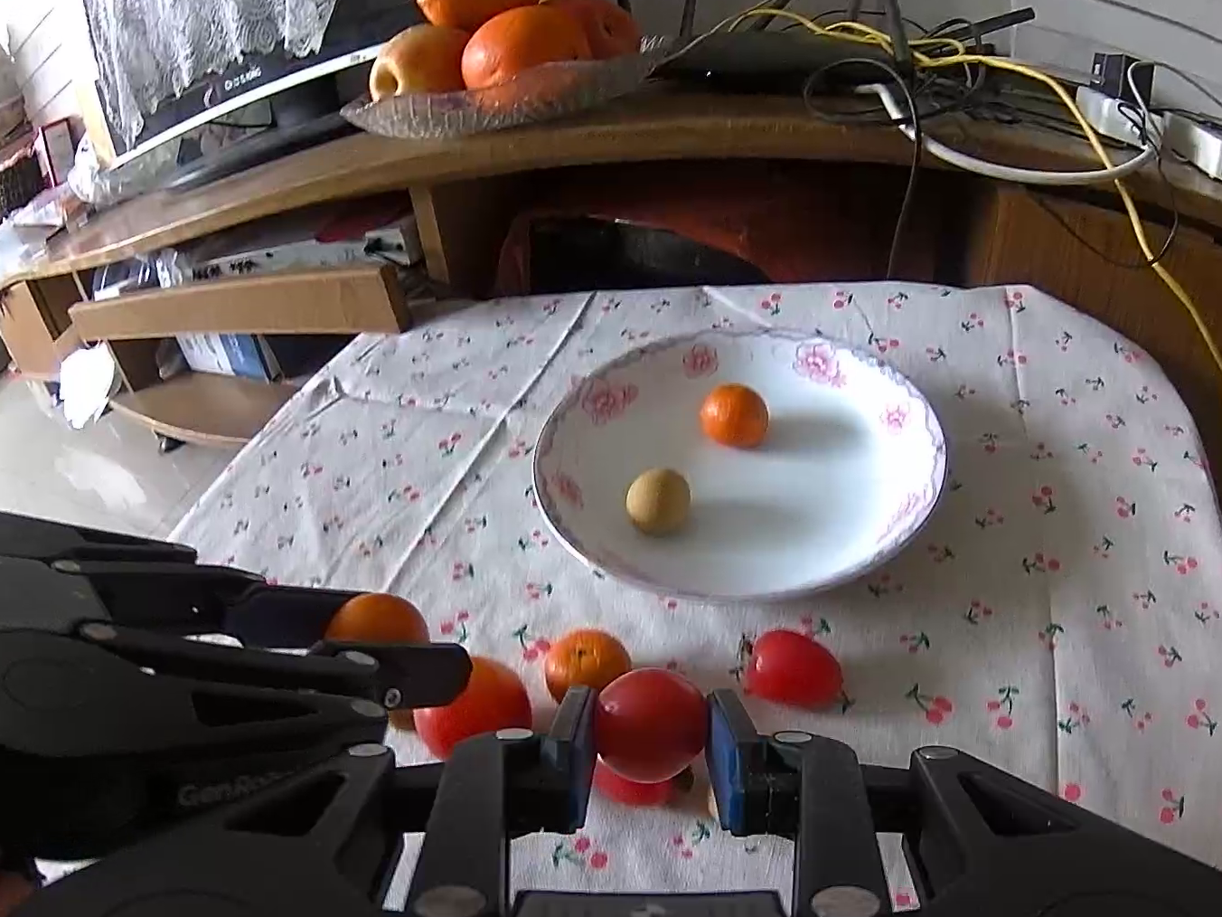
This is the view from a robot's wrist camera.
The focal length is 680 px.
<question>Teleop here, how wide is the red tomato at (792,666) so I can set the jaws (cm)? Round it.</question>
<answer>4 cm</answer>
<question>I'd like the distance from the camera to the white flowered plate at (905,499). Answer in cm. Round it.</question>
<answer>27 cm</answer>
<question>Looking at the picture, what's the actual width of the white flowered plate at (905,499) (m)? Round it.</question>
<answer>0.18 m</answer>
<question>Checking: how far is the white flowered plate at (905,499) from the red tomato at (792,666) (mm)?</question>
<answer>94 mm</answer>
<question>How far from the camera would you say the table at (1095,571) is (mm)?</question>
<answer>252 mm</answer>
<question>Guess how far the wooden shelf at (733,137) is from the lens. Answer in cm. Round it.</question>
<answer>35 cm</answer>
